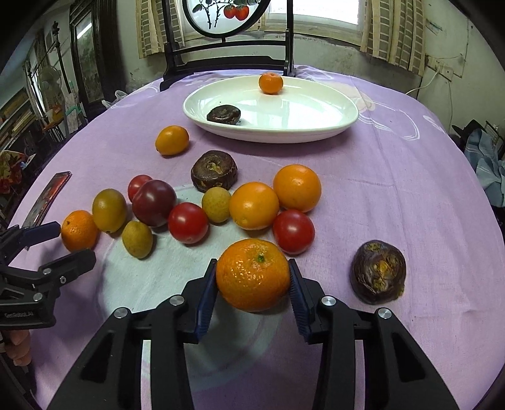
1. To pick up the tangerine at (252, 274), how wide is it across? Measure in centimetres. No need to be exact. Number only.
4
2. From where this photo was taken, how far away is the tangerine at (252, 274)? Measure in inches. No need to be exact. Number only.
4
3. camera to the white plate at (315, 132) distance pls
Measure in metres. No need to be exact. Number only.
0.17
